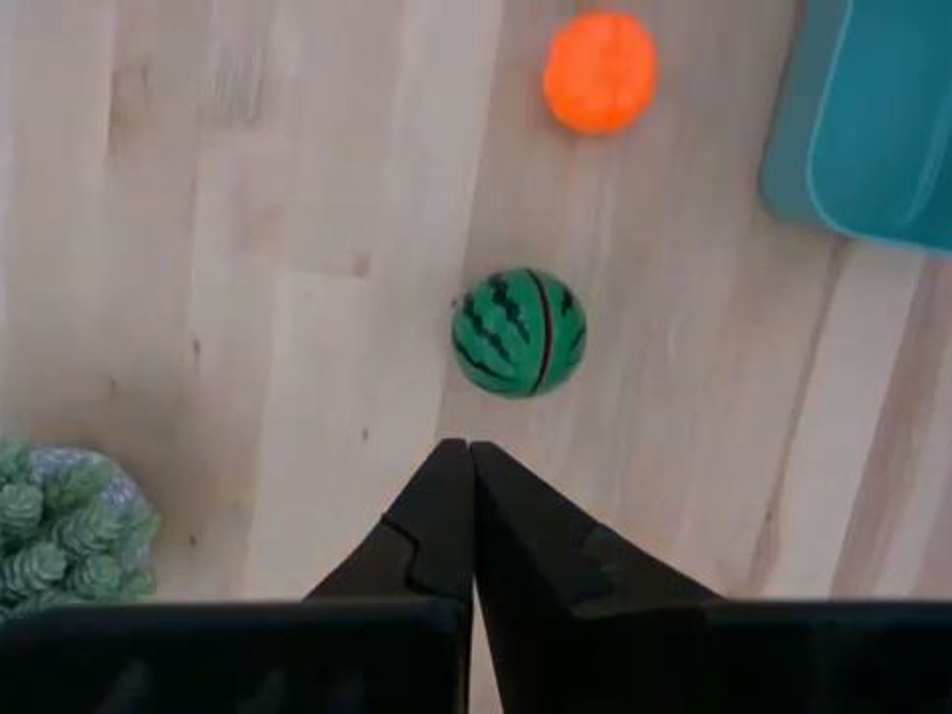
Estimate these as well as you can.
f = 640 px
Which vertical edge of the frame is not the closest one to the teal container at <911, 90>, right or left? Left.
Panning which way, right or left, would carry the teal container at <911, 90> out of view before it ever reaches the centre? Left.
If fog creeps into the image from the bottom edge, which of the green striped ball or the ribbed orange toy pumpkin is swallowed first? The green striped ball.
